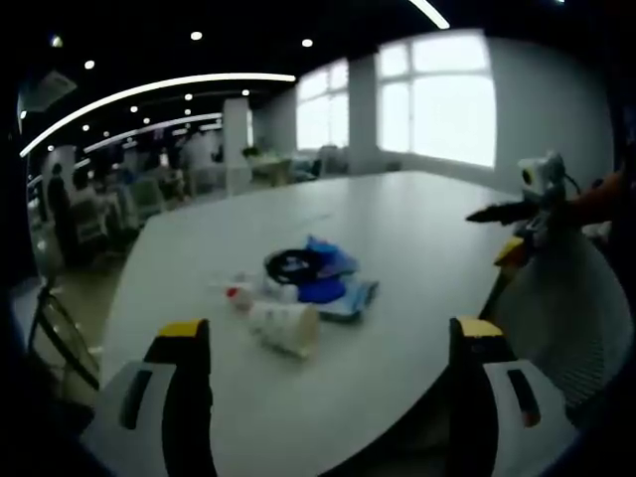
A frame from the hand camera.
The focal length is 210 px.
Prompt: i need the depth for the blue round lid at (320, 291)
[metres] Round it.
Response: 0.4 m

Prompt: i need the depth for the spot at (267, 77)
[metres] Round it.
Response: 3.6 m

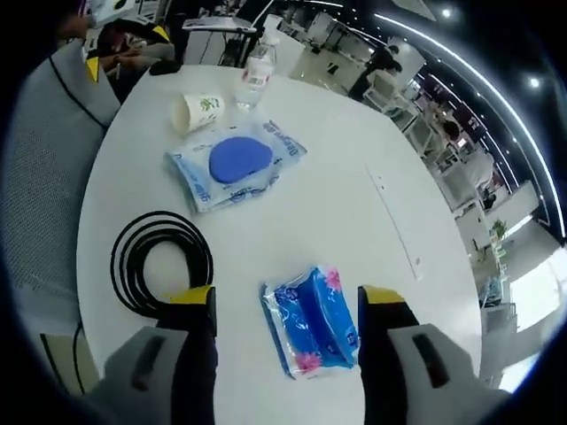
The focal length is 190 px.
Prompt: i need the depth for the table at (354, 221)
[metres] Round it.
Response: 0.3 m

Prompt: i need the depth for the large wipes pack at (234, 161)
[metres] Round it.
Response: 0.3 m

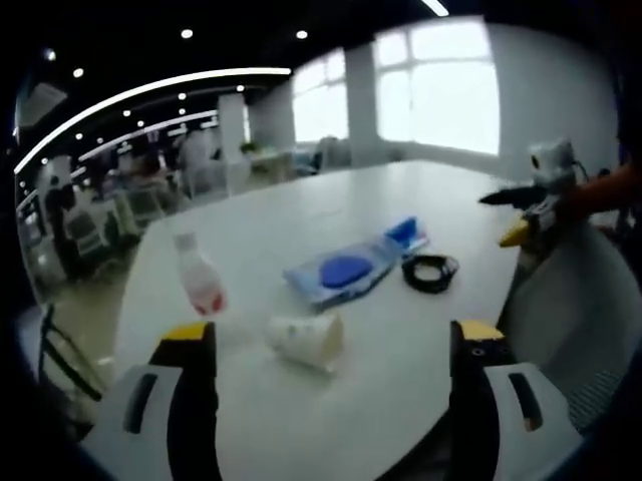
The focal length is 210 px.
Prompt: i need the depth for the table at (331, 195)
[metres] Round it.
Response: 0.9 m

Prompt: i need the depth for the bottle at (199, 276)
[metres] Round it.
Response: 0.2 m

